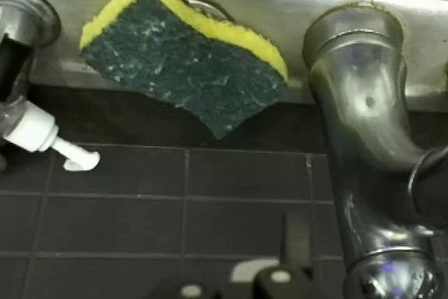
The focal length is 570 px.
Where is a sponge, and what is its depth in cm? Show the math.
Location: (192, 59)
Endpoints: (104, 7), (265, 107)
Size in pixels = sqrt((265 - 104)**2 + (107 - 7)**2) = 190 px
Real size ~ 10.8 cm
Distance = focal length * real size / size in pixels = 570 * 10.8 / 190 = 32.4 cm
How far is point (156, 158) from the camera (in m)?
0.440
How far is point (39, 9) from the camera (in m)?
0.320
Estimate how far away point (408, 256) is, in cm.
25.5
